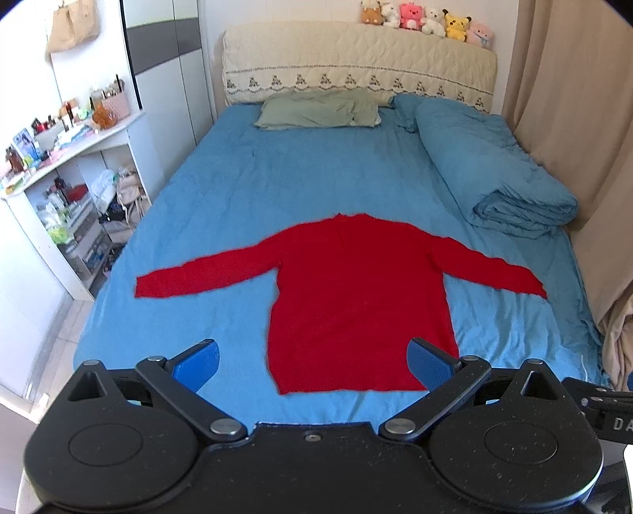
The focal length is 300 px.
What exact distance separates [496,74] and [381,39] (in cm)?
81.1

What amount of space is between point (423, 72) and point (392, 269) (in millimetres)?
1526

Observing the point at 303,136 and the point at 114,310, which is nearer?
the point at 114,310

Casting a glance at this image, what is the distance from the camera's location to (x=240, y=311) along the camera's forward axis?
70.5 centimetres

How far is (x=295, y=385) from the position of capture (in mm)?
576

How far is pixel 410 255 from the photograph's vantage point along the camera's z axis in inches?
31.83

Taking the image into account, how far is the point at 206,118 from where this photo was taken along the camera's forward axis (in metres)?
1.710

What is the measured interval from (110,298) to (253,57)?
65.34 inches

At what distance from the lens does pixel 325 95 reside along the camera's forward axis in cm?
147.7

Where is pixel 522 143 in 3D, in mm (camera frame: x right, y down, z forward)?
(1064, -678, 1125)

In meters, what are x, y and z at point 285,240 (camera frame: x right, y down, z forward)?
(-0.087, -0.100, 0.848)

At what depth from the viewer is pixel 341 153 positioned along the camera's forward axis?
1221 millimetres

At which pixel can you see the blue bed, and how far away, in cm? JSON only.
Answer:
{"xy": [276, 178], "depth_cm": 108.6}

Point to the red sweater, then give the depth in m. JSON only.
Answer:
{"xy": [360, 300], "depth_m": 0.711}

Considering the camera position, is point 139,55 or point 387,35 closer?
point 139,55

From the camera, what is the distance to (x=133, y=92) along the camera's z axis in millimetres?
909

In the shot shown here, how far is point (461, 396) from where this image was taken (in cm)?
7.1

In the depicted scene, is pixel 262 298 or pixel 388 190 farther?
pixel 388 190

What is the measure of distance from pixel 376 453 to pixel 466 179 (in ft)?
3.413
